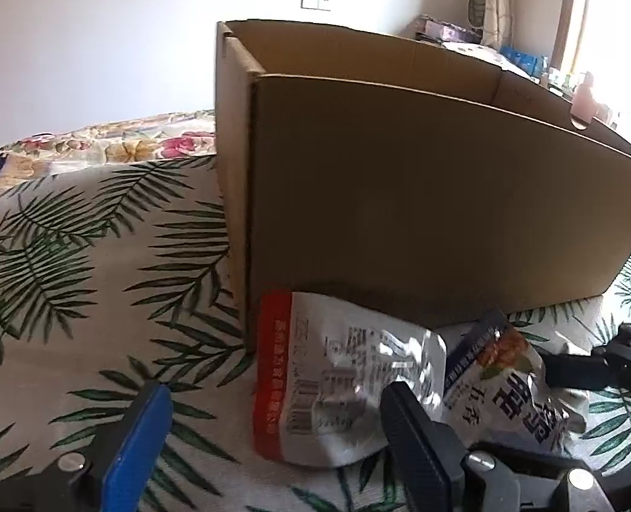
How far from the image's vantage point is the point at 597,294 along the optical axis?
24.3cm

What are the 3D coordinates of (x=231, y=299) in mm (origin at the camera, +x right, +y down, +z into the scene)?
(-43, 22, 188)

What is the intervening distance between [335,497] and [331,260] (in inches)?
3.52

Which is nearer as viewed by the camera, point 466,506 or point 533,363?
point 466,506

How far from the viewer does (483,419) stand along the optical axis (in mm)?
140

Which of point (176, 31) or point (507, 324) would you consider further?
point (176, 31)

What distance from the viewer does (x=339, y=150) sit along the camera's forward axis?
0.10 meters

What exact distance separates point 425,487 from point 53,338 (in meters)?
0.17

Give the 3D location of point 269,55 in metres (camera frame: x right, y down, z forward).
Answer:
(-0.034, -0.170, 0.280)

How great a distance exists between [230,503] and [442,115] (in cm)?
14.9

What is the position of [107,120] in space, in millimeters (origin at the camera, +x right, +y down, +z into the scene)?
(-1042, -729, 1616)

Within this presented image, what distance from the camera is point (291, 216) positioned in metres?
0.12

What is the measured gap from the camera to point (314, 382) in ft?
0.41

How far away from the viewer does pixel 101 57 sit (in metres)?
1.40

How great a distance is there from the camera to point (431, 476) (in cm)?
7.1

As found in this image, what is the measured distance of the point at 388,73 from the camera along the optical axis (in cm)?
31.5

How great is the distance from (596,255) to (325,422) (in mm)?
205

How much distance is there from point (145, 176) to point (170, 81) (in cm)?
168.6

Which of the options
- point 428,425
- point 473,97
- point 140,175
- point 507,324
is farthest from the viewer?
point 473,97

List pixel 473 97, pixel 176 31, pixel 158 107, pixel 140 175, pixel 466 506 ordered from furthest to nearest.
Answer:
pixel 158 107
pixel 176 31
pixel 473 97
pixel 140 175
pixel 466 506

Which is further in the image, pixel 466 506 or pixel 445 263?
pixel 445 263

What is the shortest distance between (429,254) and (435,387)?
0.181ft

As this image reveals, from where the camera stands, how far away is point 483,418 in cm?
14.1
